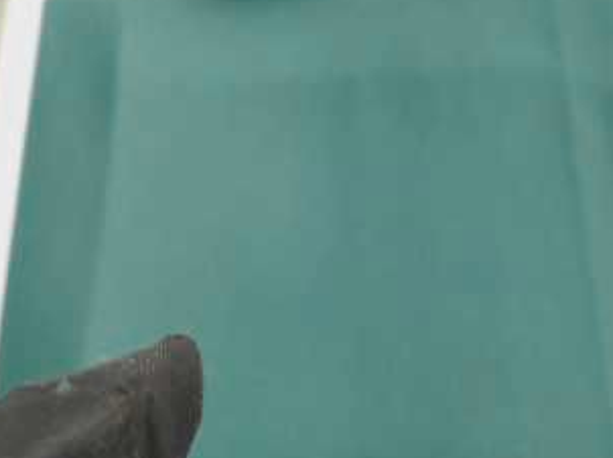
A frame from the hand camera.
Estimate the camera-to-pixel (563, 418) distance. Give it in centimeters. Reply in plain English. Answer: Roughly 34.8 centimetres from the viewpoint.
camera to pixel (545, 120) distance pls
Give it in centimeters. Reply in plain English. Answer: 40.8 centimetres or so.
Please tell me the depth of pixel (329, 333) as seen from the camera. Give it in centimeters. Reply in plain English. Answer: Around 36.8 centimetres.
